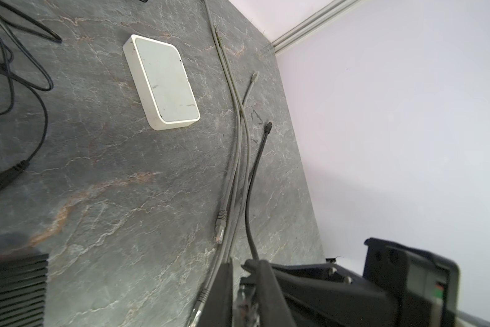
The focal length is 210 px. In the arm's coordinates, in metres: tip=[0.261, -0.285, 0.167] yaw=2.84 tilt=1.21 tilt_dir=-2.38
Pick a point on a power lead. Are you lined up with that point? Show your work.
Power lead: pixel (3, 179)
Spot straight below the gripper: (93, 278)
Error right in the picture ≈ -0.076 m
Error up in the picture ≈ 0.057 m
Picture right, in the arm's axes = (cos(yaw), sin(yaw)) = (cos(2.84), sin(2.84)) = (-0.955, 0.297)
Picture up, in the arm's axes = (-sin(yaw), cos(yaw)) = (-0.297, -0.955)
Move = error right × picture right + error up × picture up = -0.076 × (-0.955, 0.297) + 0.057 × (-0.297, -0.955) = (0.056, -0.077) m
New position = tip + move = (0.261, -0.285) + (0.056, -0.077) = (0.317, -0.362) m
Length of the move = √(0.056² + (-0.077)²) = 0.095 m
Lined up (within 0.02 m)? 0.095 ≥ 0.02, so no
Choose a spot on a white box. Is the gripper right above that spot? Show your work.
White box: pixel (154, 59)
Spot straight below the gripper: (93, 278)
Error right in the picture ≈ -0.009 m, ignoring height (the point only appears right of the landing spot because of the viewpoint)
Error up in the picture ≈ 0.220 m
Picture right, in the arm's axes = (cos(yaw), sin(yaw)) = (cos(2.84), sin(2.84)) = (-0.955, 0.297)
Picture up, in the arm's axes = (-sin(yaw), cos(yaw)) = (-0.297, -0.955)
Move = error right × picture right + error up × picture up = -0.009 × (-0.955, 0.297) + 0.220 × (-0.297, -0.955) = (-0.057, -0.213) m
New position = tip + move = (0.261, -0.285) + (-0.057, -0.213) = (0.204, -0.498) m
Length of the move = √((-0.057)² + (-0.213)²) = 0.220 m
Lined up (within 0.02 m)? 0.220 ≥ 0.02, so no
